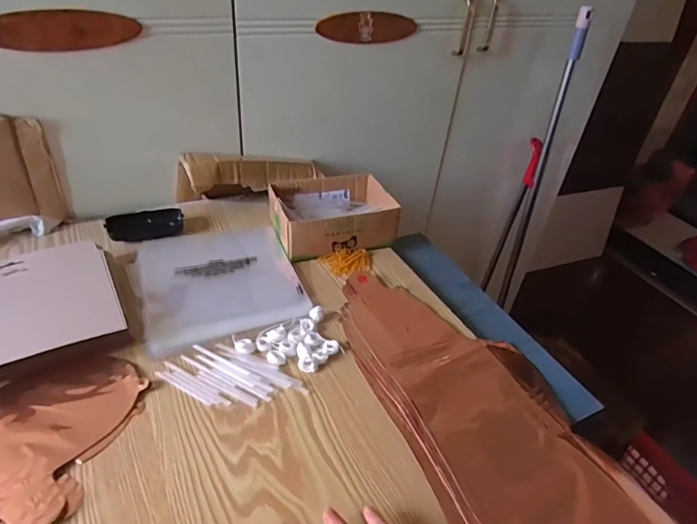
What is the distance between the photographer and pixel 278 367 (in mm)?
541

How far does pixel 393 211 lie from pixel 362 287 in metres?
0.139

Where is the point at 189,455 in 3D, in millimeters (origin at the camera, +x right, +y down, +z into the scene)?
(-156, 190, 457)

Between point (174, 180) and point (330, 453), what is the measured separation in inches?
21.31

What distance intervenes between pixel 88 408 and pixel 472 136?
3.979ft

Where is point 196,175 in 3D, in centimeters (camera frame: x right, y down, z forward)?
(-24.8, -14.1, 76.1)

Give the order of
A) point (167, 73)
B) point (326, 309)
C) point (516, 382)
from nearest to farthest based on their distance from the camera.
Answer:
point (516, 382)
point (326, 309)
point (167, 73)

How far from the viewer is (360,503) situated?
43.3 cm

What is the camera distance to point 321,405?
516 millimetres

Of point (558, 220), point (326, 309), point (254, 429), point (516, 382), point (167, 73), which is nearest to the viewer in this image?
point (254, 429)

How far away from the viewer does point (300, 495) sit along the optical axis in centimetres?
43.5

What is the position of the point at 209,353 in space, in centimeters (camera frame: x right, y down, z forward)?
(-16.4, 10.9, 55.1)

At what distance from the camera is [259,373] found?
1.748ft

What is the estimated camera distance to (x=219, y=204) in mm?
823

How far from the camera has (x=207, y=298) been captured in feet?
2.071

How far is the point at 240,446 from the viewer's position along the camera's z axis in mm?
469

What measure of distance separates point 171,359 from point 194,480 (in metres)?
0.156

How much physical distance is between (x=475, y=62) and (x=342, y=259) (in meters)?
0.535

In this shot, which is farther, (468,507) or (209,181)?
(209,181)

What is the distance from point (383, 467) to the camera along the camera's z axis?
46.6 cm

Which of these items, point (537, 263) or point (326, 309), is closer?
point (326, 309)

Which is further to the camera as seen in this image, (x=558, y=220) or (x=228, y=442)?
(x=558, y=220)

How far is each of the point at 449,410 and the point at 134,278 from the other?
45.4cm
